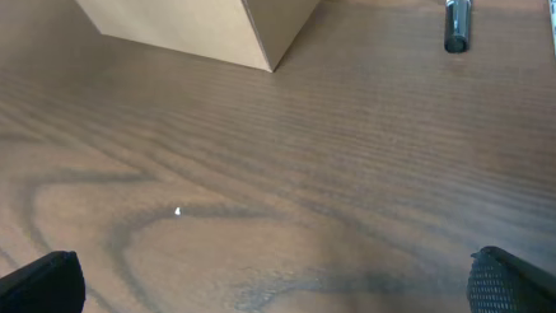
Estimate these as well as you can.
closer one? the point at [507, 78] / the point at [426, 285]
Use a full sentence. Of the two, the point at [507, 78] and the point at [426, 285], the one nearest the camera is the point at [426, 285].
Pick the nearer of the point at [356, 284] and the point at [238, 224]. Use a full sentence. Of the point at [356, 284] and the point at [238, 224], the camera is closer to the point at [356, 284].
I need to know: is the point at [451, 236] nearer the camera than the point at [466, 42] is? yes
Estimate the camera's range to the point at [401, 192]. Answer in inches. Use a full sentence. Looking through the camera, the point at [401, 192] is about 8.8 in away.
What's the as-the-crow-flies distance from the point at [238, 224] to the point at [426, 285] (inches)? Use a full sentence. The distance separating the point at [238, 224] and the point at [426, 285] is roughly 4.0 in.
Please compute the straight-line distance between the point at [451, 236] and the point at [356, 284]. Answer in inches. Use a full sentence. From the point at [451, 236] to the point at [356, 284] it is 2.0 in.
